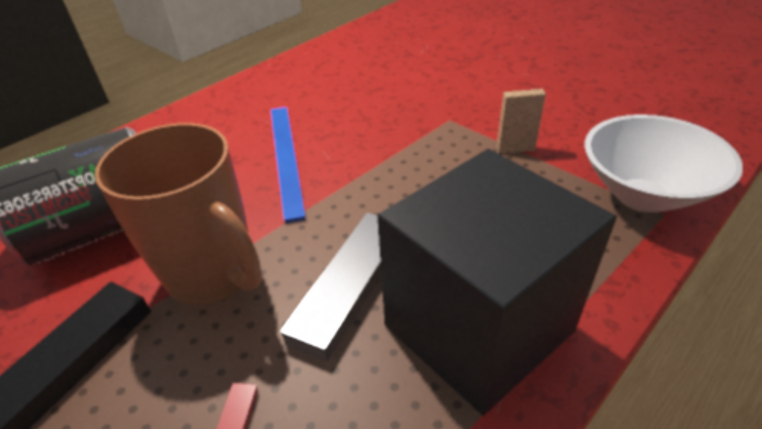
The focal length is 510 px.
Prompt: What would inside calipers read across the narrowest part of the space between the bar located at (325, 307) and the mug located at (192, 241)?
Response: 3cm

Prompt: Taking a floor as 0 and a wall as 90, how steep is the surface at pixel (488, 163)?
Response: 0°

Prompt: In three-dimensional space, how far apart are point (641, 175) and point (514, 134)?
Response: 11cm

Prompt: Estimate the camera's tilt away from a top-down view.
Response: 49°

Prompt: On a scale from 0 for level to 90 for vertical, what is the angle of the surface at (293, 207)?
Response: 1°

